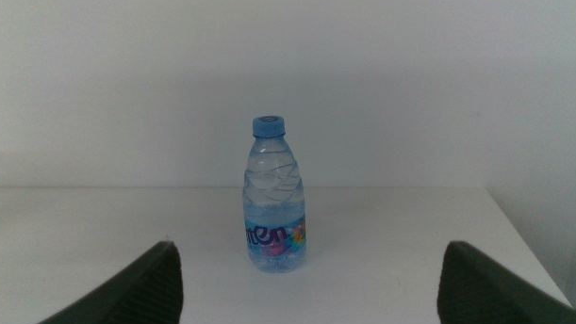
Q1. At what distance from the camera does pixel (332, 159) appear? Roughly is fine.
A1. Somewhere near 0.64 meters.

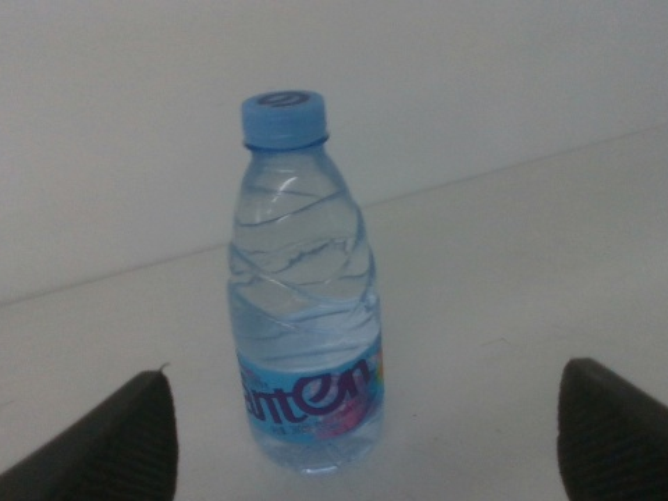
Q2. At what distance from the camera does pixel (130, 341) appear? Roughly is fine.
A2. Somewhere near 0.40 meters.

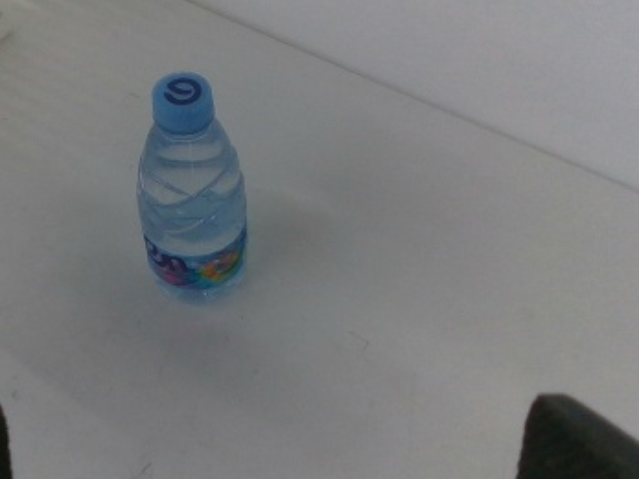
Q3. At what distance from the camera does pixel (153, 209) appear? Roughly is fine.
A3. Somewhere near 0.46 meters.

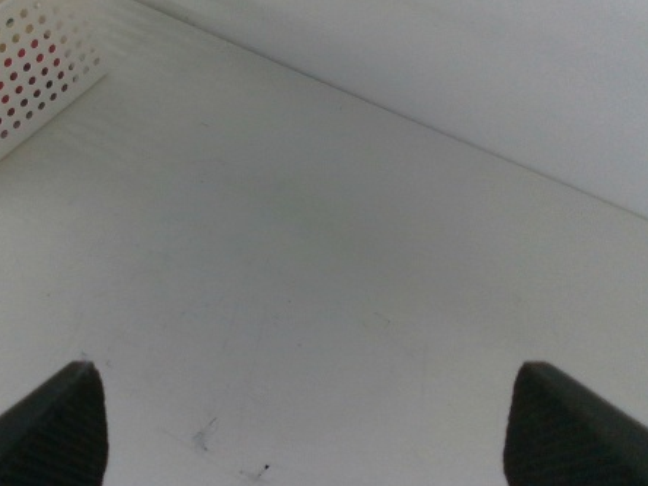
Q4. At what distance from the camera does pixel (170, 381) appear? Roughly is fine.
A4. Somewhere near 0.48 meters.

